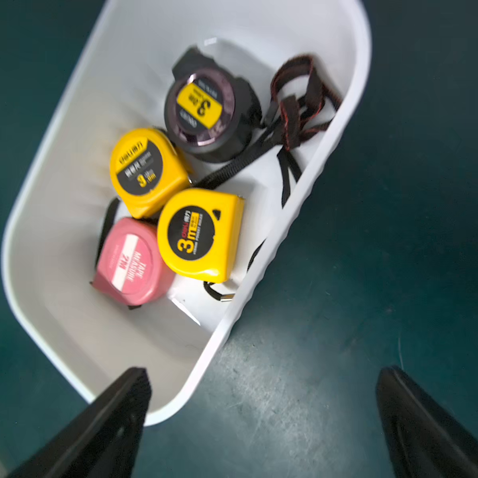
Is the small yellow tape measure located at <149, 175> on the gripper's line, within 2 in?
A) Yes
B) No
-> B) No
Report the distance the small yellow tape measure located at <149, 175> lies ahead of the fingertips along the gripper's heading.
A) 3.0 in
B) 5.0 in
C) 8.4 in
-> B) 5.0 in
